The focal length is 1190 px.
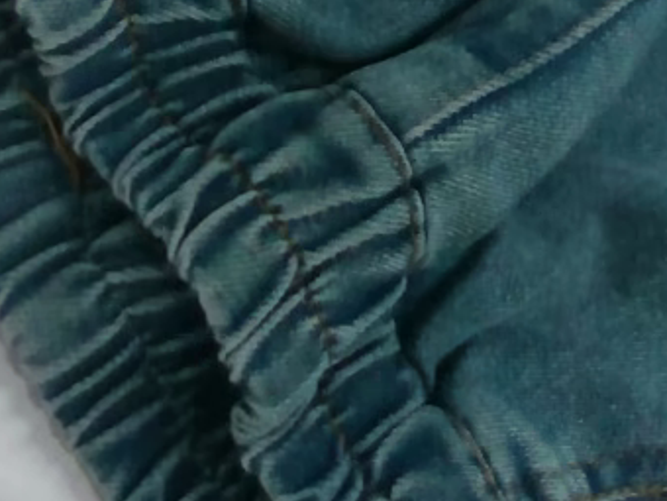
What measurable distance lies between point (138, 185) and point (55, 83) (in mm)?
25

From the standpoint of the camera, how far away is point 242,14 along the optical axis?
0.777 feet

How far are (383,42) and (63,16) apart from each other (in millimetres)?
71

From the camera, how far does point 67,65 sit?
216 mm

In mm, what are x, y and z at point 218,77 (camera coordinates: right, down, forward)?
(-22, -33, 227)

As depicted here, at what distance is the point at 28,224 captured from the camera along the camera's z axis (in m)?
0.221

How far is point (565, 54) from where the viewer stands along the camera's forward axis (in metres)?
0.254

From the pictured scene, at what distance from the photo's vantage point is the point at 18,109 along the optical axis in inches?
8.83

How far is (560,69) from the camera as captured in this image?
252mm

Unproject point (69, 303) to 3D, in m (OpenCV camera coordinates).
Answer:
(-0.049, 0.010, 0.220)

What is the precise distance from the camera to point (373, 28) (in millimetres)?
252

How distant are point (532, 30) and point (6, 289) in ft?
0.397

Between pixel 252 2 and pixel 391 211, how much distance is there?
0.053m

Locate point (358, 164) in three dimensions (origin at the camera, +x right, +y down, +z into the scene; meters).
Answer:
(0.005, -0.016, 0.221)

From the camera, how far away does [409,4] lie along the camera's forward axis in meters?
0.257

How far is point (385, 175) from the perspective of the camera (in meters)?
0.222
